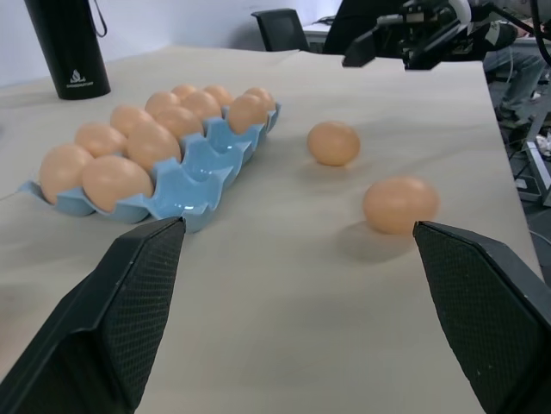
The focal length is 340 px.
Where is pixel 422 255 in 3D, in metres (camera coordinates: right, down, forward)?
(0.044, 0.015, 0.101)

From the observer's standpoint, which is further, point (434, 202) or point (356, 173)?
point (356, 173)

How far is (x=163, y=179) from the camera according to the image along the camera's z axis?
0.766 feet

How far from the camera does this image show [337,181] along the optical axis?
0.29m

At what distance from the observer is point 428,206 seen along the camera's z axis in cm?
20.9

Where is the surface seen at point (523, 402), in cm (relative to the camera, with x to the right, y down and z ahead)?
(4.4, 3.4, 5.9)

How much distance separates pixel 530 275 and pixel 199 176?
0.23 meters

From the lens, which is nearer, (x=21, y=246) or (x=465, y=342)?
(x=465, y=342)

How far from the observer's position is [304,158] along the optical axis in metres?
0.33

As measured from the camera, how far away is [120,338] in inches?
2.45

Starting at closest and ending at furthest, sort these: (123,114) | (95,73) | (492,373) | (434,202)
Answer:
1. (492,373)
2. (434,202)
3. (123,114)
4. (95,73)

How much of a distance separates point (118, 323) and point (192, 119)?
0.831 feet

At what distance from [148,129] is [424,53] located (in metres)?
0.25

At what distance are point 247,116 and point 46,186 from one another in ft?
0.59

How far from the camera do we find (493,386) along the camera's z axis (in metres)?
0.07

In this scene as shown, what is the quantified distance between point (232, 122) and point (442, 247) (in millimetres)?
277

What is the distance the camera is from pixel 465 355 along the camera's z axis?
0.07 metres

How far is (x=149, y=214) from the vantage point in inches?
9.58

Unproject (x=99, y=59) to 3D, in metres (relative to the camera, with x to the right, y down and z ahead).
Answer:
(-0.268, -0.227, 0.516)

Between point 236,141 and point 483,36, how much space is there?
0.25 metres

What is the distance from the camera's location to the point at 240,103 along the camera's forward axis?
1.090 ft

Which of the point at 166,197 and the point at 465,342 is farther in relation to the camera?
the point at 166,197

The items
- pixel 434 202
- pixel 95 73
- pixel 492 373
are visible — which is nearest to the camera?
pixel 492 373
